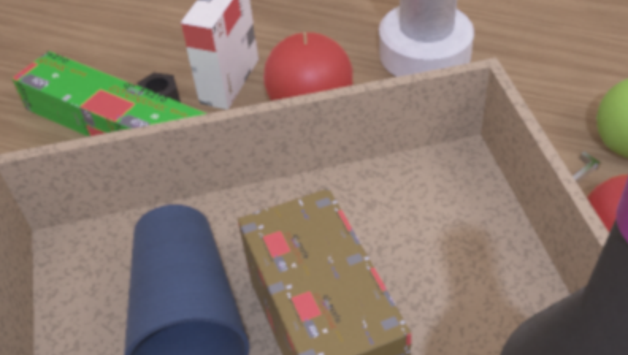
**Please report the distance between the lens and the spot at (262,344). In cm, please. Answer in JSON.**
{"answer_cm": 51.3}

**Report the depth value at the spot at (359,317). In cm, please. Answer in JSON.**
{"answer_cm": 43.6}

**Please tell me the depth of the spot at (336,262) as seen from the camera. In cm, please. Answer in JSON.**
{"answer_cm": 46.5}

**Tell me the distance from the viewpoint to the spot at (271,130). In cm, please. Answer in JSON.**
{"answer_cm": 58.1}

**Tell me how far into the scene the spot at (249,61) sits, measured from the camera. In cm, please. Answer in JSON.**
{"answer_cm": 70.8}

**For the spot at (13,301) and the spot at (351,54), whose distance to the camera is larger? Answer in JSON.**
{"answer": "spot at (351,54)"}

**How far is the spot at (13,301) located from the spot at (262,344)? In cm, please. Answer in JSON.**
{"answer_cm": 16.0}

